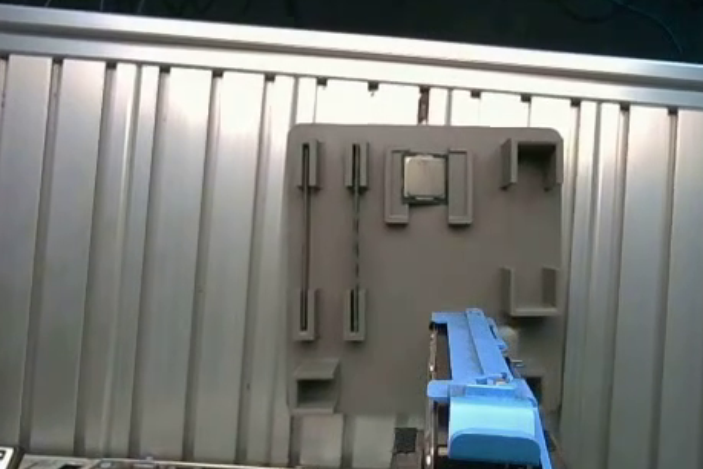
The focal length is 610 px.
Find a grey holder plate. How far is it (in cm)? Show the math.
Position in the image: (412, 259)
Edges: (288, 268), (559, 268)
Span in the image = 559 - 288 = 271 px
Actual span ≈ 19.9 cm
Distance from the camera = focal length × actual span / span in the image = 610 × 19.9 / 271 = 44.8 cm
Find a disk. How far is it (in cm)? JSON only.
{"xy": [480, 406], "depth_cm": 12.3}
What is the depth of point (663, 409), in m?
0.472
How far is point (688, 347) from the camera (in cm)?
47.5
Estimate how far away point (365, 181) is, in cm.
43.7
